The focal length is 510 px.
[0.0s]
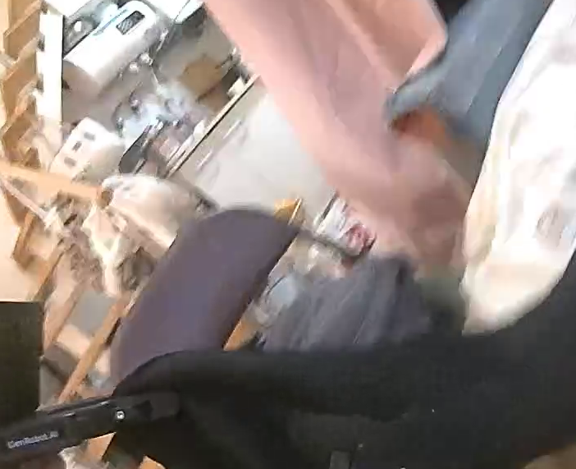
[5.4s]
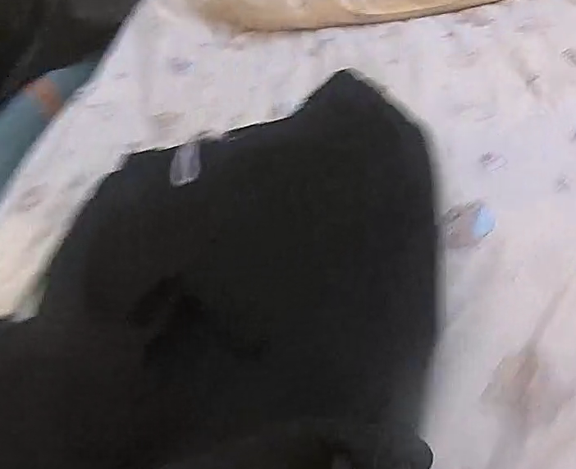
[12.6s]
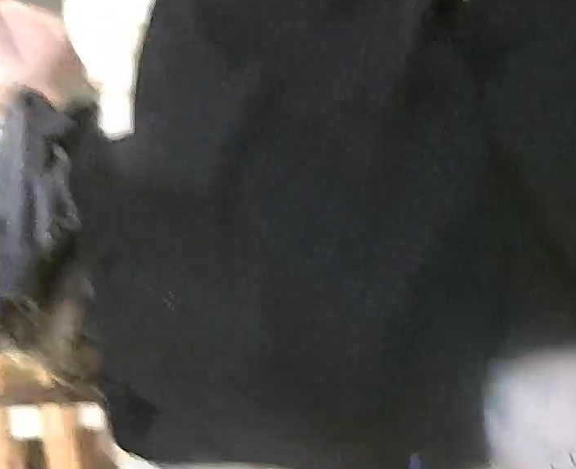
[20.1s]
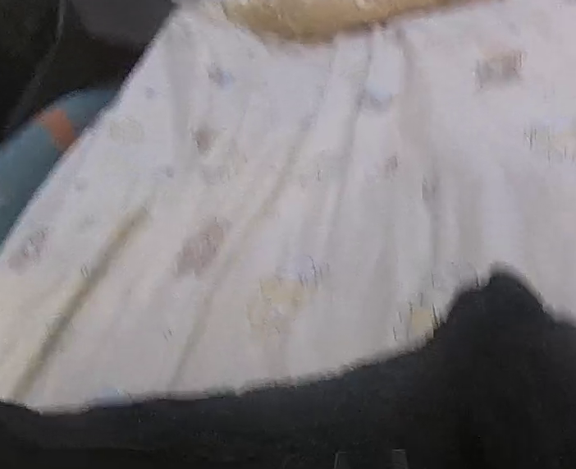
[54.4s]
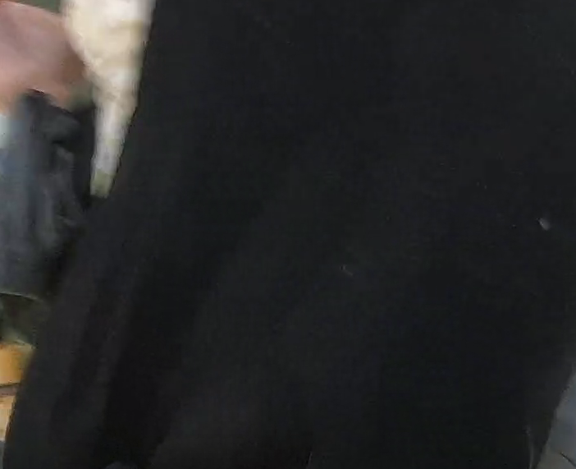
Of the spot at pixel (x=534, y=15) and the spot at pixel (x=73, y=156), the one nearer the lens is the spot at pixel (x=534, y=15).
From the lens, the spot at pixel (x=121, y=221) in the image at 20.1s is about 2 feet away.
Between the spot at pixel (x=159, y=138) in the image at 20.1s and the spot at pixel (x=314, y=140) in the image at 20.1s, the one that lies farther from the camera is the spot at pixel (x=159, y=138) in the image at 20.1s.
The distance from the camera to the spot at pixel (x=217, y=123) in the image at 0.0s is 9 feet.
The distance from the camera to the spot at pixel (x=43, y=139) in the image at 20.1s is 2 feet.
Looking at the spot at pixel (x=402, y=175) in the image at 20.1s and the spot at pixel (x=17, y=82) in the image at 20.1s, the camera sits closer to the spot at pixel (x=402, y=175) in the image at 20.1s.
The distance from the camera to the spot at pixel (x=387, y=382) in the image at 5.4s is 1 foot.
